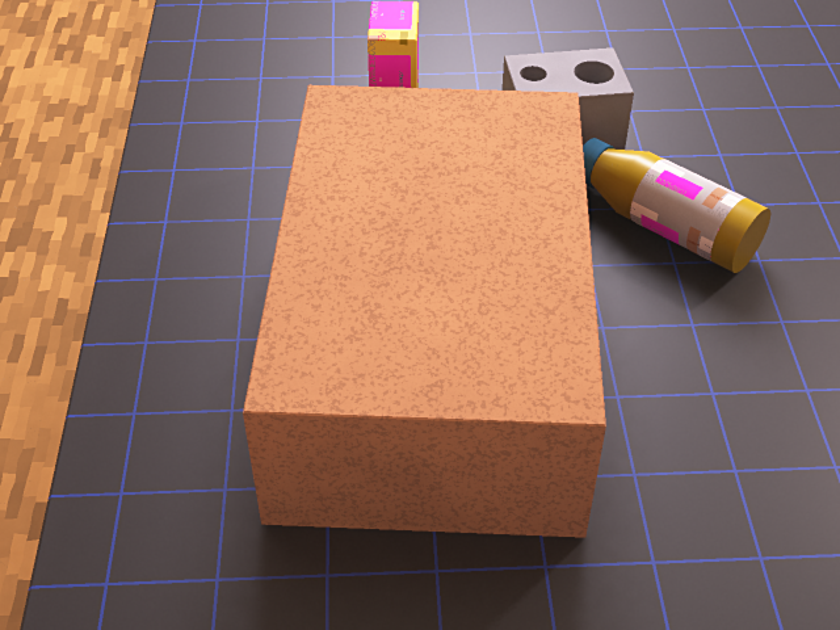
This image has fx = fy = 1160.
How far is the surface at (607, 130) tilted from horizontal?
approx. 90 deg
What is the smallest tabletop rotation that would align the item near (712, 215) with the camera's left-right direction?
approx. 41 deg
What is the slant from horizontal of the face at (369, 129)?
approx. 0 deg
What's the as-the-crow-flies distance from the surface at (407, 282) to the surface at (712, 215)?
approx. 9 in
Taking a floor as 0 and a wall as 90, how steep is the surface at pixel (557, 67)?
approx. 0 deg
